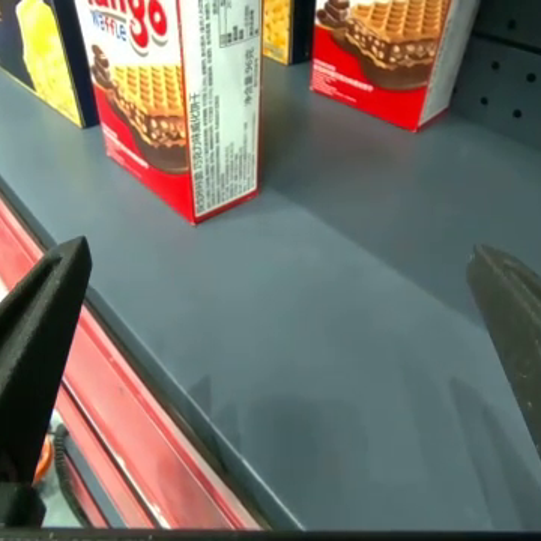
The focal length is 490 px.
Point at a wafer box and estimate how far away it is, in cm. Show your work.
Position in the image: (388, 42)
Edge pixels: (314, 57), (458, 66)
Size in the image = sqrt((458 - 314)^2 + (66 - 57)^2) = 144 px
Real size: about 9.9 cm
Distance = focal length * real size / size in the image = 490 * 9.9 / 144 = 33.7 cm
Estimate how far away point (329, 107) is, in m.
0.365
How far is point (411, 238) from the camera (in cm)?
26.5
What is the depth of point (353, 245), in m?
0.261
